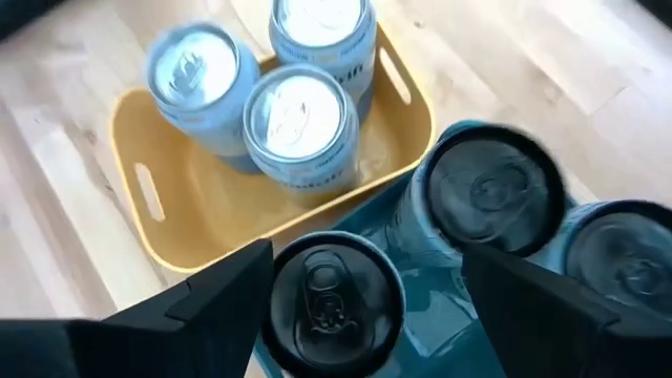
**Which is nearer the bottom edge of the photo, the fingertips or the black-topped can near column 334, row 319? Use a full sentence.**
The black-topped can near column 334, row 319 is nearer the bottom of the photo than the fingertips.

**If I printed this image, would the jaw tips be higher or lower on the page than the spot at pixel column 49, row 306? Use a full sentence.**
The jaw tips are higher in the image.

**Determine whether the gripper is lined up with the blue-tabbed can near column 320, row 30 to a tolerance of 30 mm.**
no

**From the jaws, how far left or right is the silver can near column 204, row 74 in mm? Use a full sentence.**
For the fingers to line up with the silver can near column 204, row 74, the hand should shift 85 mm left.

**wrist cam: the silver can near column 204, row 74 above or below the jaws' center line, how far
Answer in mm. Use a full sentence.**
Seen from the wrist camera, the silver can near column 204, row 74 sits off the gripper axis vertically, at 50 mm up.

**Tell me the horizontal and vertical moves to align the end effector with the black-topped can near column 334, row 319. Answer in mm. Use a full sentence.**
Aiming the tool tip at the black-topped can near column 334, row 319 without moving forward requires 11 mm left and 22 mm down.

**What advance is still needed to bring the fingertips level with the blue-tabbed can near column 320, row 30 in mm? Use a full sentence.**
To be level with the blue-tabbed can near column 320, row 30, the gripper must still advance 114 mm.

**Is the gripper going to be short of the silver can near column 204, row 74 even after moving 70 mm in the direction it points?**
yes

